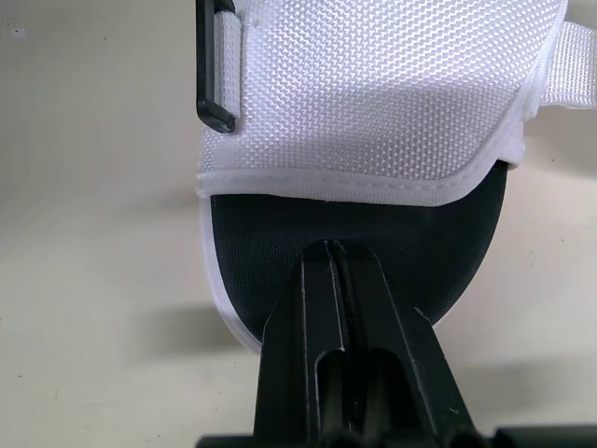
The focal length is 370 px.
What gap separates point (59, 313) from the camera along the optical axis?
0.353ft

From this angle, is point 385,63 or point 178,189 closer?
point 385,63

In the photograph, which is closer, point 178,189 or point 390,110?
point 390,110

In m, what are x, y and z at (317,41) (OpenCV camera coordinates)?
(0.004, -0.045, 0.088)

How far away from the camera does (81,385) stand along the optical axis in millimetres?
105

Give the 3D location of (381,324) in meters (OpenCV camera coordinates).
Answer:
(0.014, 0.017, 0.063)

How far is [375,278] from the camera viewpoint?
0.240 feet

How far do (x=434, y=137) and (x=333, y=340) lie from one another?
5.7 centimetres

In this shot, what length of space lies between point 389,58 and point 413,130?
1.8 cm

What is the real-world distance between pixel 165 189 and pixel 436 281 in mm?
85

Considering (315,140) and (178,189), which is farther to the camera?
(178,189)

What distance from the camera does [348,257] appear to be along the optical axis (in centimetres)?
8.0

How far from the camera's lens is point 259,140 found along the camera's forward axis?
89mm

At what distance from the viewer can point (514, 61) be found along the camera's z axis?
0.089 metres

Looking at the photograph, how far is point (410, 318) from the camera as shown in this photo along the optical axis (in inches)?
2.56

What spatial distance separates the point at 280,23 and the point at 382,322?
7.3 centimetres

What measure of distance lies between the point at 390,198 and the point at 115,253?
0.083 m

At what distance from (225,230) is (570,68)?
0.108m

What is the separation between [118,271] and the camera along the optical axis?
4.31 inches

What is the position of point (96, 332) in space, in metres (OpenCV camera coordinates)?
(-0.061, 0.032, 0.107)

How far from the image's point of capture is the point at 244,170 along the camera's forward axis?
0.299 feet
